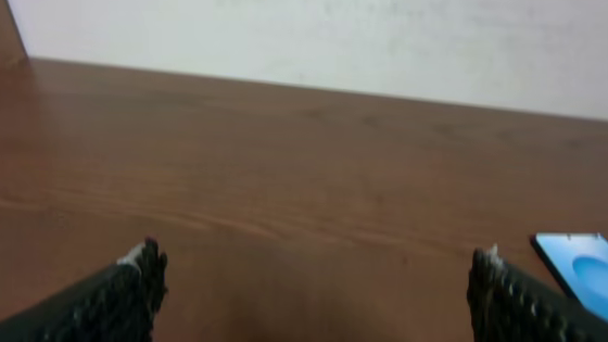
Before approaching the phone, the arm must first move 241 mm right and 163 mm down.
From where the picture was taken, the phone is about 302 mm away.
